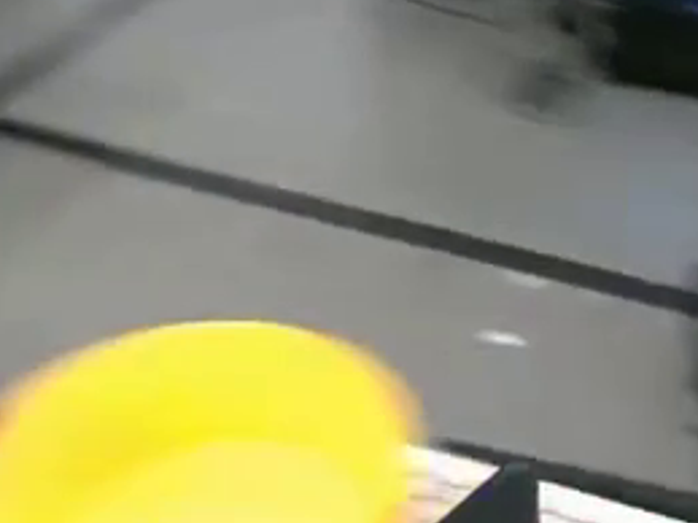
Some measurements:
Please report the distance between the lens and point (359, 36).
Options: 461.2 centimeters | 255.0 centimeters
255.0 centimeters
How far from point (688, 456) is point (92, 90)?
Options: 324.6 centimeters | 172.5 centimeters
172.5 centimeters
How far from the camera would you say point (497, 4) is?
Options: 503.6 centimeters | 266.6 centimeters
266.6 centimeters
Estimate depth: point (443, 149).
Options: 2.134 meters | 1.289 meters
2.134 meters
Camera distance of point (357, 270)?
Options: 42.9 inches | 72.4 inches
72.4 inches
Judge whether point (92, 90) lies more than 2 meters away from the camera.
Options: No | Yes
Yes
